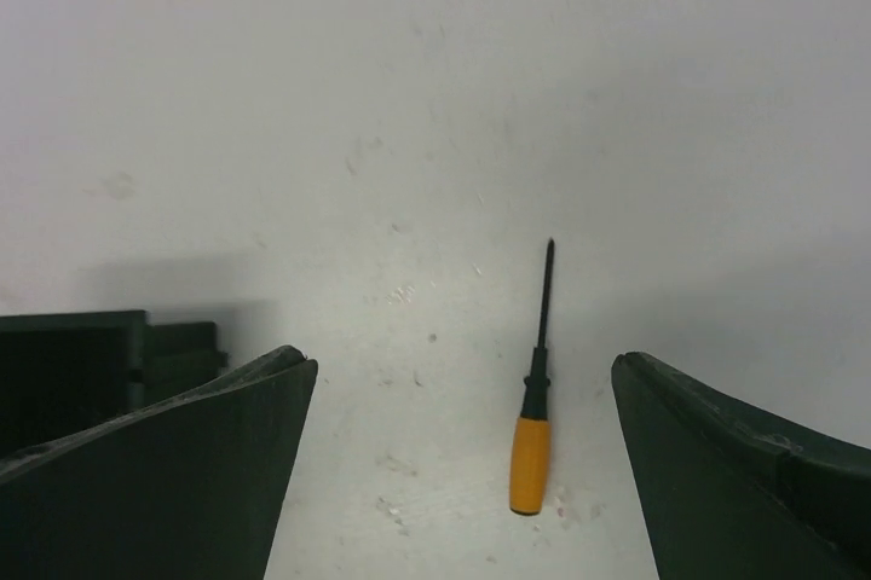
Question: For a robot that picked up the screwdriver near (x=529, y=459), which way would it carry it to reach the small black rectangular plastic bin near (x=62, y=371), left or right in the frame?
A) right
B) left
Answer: B

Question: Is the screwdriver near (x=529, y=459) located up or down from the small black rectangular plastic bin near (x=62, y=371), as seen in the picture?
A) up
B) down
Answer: B

